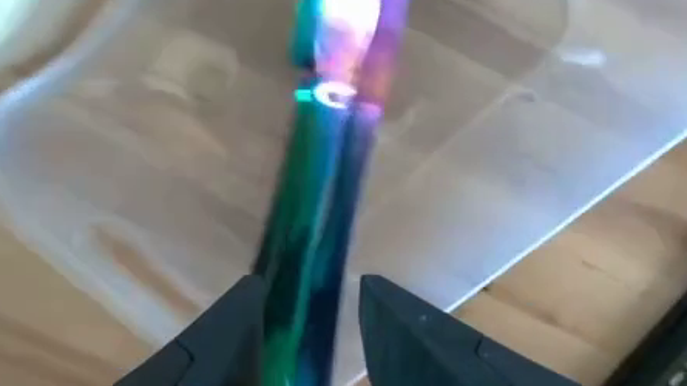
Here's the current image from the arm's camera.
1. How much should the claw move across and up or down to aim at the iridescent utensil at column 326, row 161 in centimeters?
0.6 centimeters to the right and 1.5 centimeters up.
